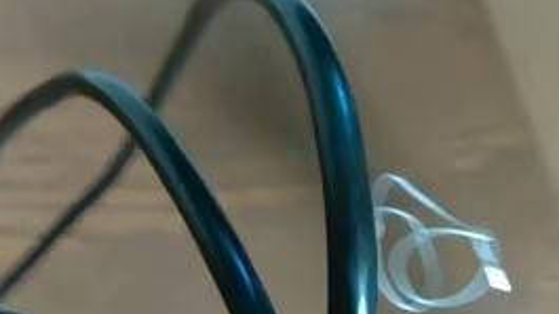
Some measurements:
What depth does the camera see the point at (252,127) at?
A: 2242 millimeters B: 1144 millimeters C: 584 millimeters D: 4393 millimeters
C

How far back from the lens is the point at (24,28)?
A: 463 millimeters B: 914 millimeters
A

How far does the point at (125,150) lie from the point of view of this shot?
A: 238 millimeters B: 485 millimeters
B

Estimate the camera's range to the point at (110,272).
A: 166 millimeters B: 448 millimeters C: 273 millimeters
B

